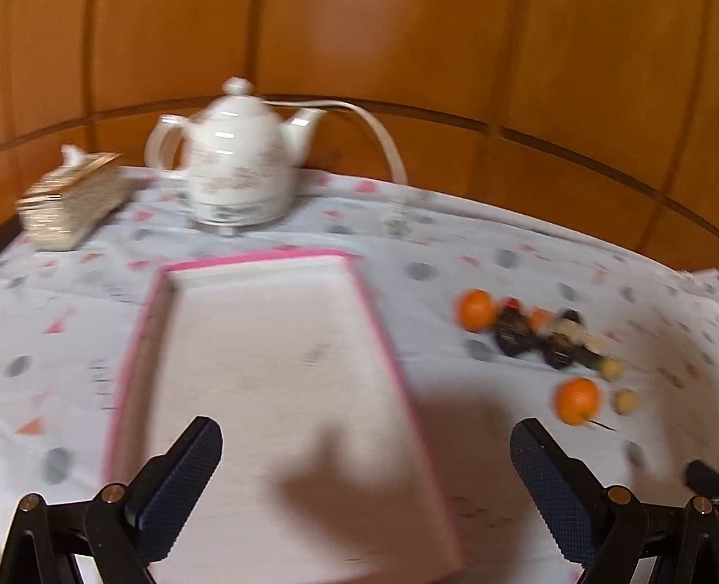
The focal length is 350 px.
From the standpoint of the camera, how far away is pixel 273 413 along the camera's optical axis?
219mm

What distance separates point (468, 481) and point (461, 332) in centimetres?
14.7

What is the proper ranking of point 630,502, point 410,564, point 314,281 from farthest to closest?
point 314,281
point 410,564
point 630,502

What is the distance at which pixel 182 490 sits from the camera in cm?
7.3

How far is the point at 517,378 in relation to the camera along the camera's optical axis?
27.0cm

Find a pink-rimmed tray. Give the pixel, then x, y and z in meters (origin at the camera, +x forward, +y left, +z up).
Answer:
(312, 375), at (0.249, 0.035, -0.061)

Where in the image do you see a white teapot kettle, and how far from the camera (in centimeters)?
(239, 172), 37.5 centimeters

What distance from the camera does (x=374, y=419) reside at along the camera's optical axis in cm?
22.3

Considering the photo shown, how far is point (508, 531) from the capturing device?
160mm

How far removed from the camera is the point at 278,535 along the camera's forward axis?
152 mm

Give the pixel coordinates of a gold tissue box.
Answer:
[70, 200]

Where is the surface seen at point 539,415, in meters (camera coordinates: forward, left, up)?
(0.239, -0.145, -0.097)

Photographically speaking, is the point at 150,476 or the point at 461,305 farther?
the point at 461,305

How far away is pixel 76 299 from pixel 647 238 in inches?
36.36

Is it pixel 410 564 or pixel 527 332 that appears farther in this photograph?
pixel 527 332

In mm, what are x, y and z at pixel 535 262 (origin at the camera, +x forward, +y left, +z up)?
(428, -238, 43)

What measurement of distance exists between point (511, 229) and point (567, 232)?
12.4cm

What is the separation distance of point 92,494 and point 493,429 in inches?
11.21

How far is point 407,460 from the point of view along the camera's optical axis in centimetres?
19.8

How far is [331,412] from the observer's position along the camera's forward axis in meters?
0.225
